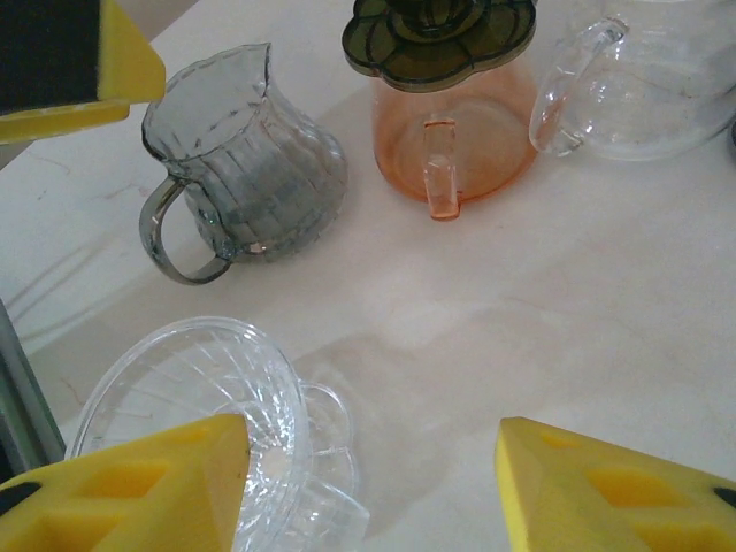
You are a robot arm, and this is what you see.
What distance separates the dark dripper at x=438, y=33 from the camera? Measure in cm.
20.9
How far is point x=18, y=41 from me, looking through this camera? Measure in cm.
13.5
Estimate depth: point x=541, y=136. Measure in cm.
23.7
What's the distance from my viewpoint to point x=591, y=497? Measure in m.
0.061
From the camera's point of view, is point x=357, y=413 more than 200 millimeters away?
yes
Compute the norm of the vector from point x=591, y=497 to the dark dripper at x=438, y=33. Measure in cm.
20.5
